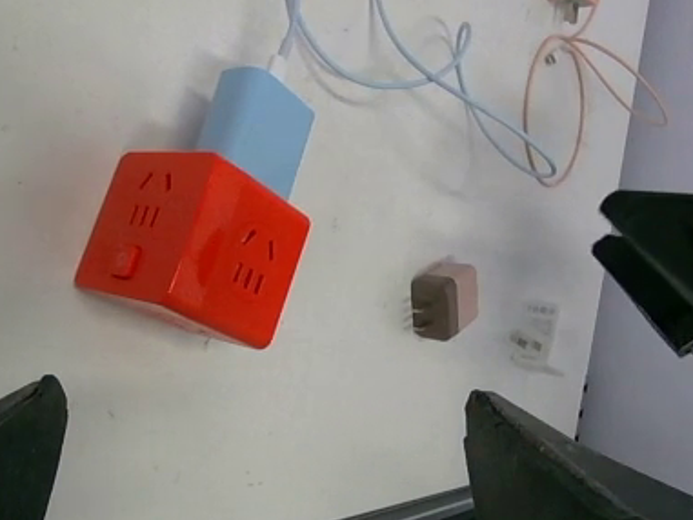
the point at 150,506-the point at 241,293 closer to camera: The point at 241,293.
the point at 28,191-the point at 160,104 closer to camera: The point at 28,191.
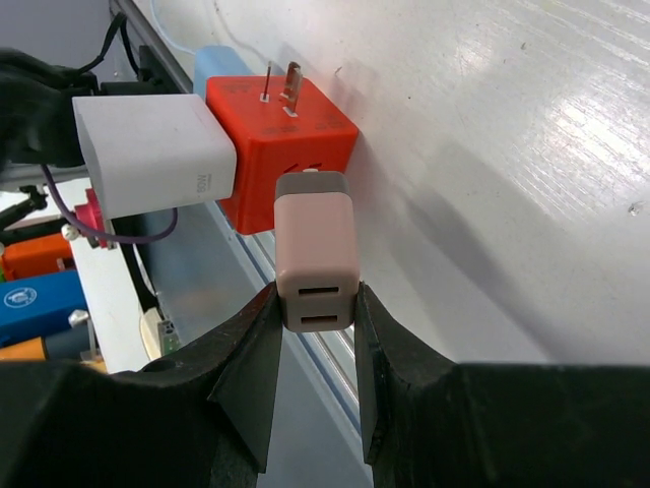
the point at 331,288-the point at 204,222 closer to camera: The point at 331,288.
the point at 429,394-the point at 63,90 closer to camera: The point at 429,394.
